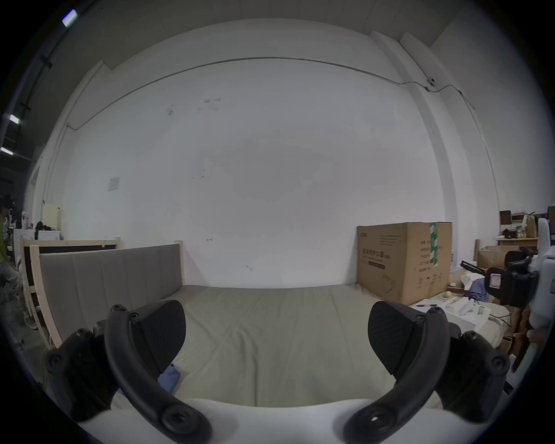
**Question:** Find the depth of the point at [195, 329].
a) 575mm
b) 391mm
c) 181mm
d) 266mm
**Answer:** a) 575mm

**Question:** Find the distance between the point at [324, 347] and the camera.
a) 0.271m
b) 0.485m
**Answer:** b) 0.485m

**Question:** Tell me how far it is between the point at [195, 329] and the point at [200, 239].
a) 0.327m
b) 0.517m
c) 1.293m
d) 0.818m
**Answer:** d) 0.818m

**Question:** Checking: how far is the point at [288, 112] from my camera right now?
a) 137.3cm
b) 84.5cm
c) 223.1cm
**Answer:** a) 137.3cm

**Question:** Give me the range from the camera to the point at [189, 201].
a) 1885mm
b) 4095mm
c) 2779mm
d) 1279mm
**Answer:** d) 1279mm

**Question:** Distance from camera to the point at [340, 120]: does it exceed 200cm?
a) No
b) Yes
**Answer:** a) No

